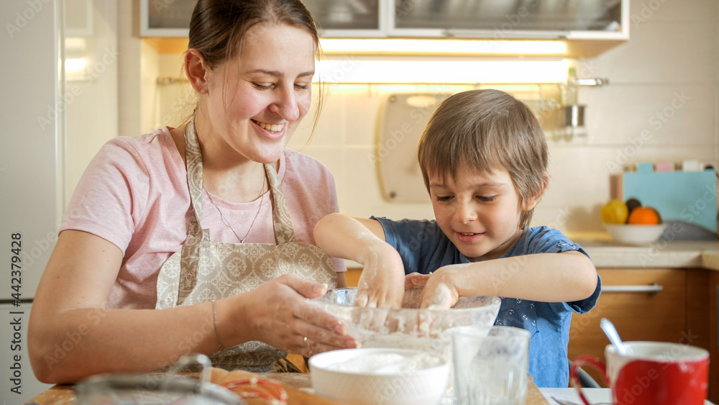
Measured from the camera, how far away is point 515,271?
884 millimetres

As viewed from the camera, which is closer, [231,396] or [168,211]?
[231,396]

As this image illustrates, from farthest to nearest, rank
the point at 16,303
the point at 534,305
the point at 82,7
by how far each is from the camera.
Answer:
the point at 82,7
the point at 16,303
the point at 534,305

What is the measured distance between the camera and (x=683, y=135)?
8.50 ft

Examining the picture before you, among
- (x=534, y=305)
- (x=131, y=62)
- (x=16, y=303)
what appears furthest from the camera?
(x=131, y=62)

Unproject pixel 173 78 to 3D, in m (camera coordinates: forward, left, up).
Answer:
(2.57, 0.84, 0.56)

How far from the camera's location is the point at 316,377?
1.92 feet

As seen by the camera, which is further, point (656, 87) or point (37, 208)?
point (656, 87)

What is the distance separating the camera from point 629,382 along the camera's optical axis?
0.51m

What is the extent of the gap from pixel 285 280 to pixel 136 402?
356 millimetres

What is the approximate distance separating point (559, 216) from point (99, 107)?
78.3 inches

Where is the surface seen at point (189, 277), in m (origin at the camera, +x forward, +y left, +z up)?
(1.05, 0.31, -0.14)

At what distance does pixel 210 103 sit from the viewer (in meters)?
1.12

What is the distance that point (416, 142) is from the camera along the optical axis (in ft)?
8.32

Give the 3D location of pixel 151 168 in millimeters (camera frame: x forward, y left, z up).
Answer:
(1075, 394, 64)

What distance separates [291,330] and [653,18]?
8.28 ft

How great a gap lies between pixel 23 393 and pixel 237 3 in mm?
1337

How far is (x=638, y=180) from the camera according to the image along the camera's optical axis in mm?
2523

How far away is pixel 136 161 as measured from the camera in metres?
1.07

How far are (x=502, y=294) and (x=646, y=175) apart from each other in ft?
6.42

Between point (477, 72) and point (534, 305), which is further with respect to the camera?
point (477, 72)

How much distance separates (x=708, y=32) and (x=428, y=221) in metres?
2.10

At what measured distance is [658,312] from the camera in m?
2.03
